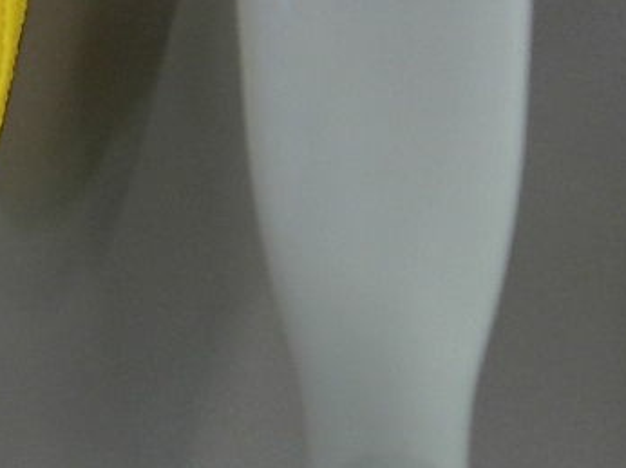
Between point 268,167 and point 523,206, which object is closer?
point 268,167

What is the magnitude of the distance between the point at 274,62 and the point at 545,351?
19.5cm

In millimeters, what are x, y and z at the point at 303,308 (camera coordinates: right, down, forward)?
(-2, 11, 128)

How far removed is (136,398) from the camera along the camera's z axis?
0.29m

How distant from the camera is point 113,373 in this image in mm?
292

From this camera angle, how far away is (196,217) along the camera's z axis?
0.28 meters

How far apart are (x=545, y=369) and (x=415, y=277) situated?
18.0 cm

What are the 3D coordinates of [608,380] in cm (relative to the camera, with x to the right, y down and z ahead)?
(10.0, 4.9, 28.7)

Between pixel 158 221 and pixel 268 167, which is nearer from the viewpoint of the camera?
pixel 268 167

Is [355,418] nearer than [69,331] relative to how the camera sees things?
Yes

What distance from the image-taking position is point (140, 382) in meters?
0.29

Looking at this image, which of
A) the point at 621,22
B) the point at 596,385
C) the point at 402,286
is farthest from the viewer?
the point at 596,385

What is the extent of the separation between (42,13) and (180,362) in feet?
0.41

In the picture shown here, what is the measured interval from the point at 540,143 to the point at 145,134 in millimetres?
128

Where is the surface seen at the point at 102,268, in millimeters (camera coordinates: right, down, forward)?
(-71, 11, 282)

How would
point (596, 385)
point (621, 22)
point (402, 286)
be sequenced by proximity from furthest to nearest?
1. point (596, 385)
2. point (621, 22)
3. point (402, 286)

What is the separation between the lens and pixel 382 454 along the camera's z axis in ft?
0.41

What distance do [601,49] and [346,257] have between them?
0.17 m

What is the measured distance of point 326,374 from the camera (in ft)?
0.42

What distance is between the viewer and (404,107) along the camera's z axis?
120 millimetres

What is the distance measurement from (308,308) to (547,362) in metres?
0.18

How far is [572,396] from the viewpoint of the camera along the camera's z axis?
289mm

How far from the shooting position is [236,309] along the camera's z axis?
0.933 ft
